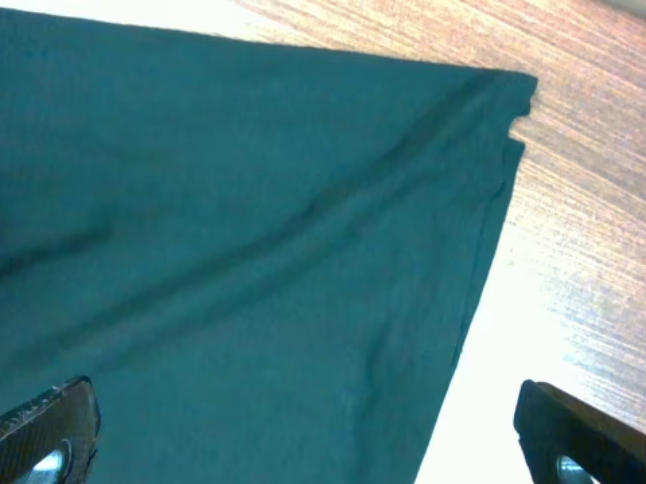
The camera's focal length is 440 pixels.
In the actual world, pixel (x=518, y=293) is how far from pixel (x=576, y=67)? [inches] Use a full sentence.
The direct distance between pixel (x=518, y=293) and pixel (x=576, y=67) works out to 6.3 inches.

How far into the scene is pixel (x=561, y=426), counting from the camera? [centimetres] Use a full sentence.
Pixel (x=561, y=426) lies at roughly 8.0 centimetres from the camera.

